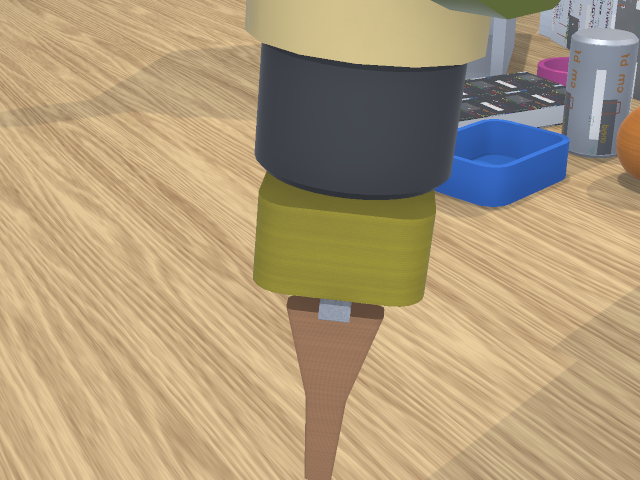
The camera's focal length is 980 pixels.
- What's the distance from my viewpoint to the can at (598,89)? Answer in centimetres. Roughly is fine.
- The can at (598,89) sits about 98 cm away.
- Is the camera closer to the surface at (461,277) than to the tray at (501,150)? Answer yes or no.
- yes
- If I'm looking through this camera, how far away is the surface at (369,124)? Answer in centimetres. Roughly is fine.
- About 32 cm from the camera.
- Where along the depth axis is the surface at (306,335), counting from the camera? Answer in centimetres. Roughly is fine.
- It's about 34 cm away.
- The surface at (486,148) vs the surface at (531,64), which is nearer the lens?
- The surface at (486,148), by the look of it.
